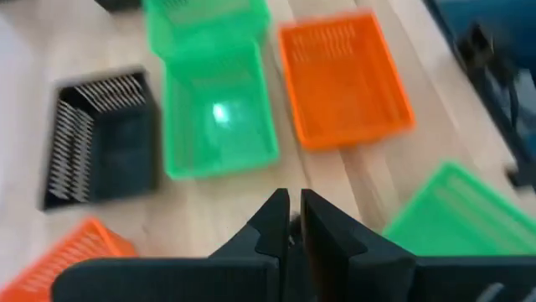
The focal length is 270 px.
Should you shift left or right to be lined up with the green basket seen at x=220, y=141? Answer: left
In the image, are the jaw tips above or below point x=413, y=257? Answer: above
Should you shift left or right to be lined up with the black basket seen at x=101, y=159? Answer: left
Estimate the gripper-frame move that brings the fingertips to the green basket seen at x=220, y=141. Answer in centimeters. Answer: 7.3 centimeters to the left, 4.6 centimeters down, 22.7 centimeters forward
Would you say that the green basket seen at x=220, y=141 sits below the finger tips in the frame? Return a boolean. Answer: false
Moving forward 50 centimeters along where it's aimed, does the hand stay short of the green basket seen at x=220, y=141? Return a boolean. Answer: false
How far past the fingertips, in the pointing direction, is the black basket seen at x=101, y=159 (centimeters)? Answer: 22.1 centimeters
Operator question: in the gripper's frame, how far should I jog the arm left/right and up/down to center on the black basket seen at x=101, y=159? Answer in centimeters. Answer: 22.5 centimeters to the left, 6.9 centimeters down
